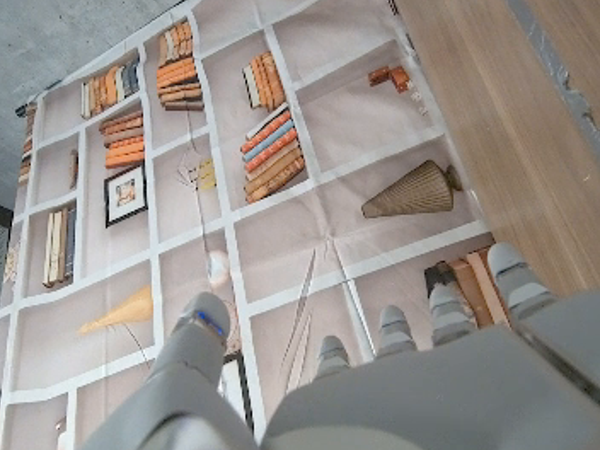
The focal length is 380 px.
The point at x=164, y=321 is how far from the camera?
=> Around 58 cm
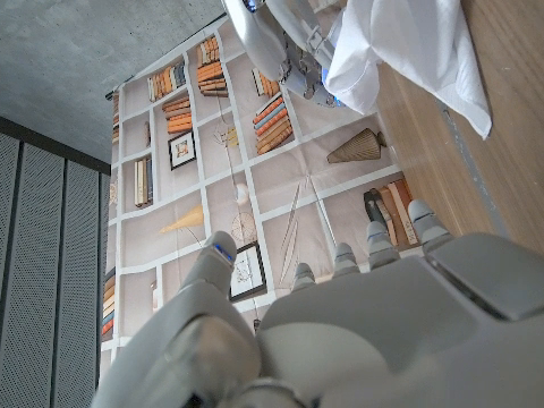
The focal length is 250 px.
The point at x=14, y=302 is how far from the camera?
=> Around 110 cm
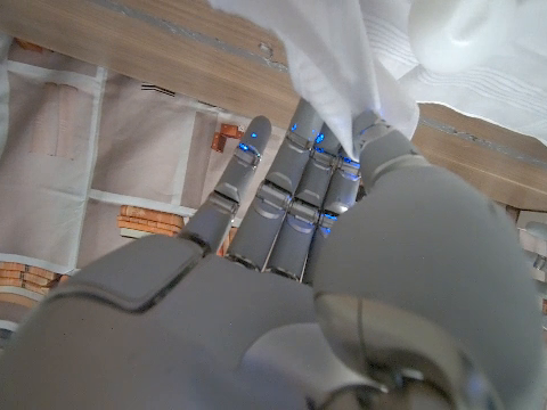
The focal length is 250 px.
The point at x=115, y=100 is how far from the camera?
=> Around 54 cm
